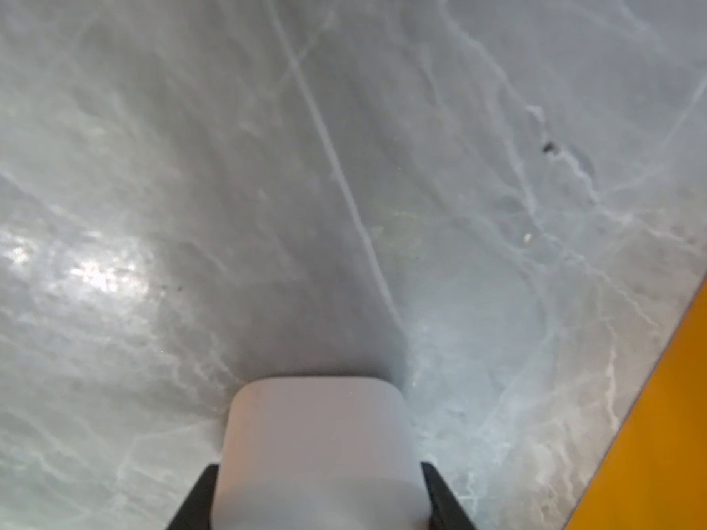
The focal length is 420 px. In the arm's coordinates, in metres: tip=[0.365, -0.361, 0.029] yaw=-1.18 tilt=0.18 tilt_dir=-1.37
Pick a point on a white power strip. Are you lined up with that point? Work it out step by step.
White power strip: at (314, 425)
Spot straight below the gripper: (322, 486)
Gap right in the image ≈ -0.002 m
Gap up in the image ≈ 0.022 m
Image right, in the arm's axes = (cos(yaw), sin(yaw)) = (cos(-1.18), sin(-1.18)) = (0.381, -0.925)
Image up, in the arm's axes = (-sin(yaw), cos(yaw)) = (0.925, 0.381)
Move = gap right × image right + gap up × image up = -0.002 × (0.381, -0.925) + 0.022 × (0.925, 0.381) = (0.020, 0.010) m
New position = tip + move = (0.365, -0.361) + (0.020, 0.010) = (0.385, -0.351) m
Distance to move = √(0.020² + 0.010²) = 0.022 m
Lined up (within 0.02 m)? 0.022 ≥ 0.02, so no
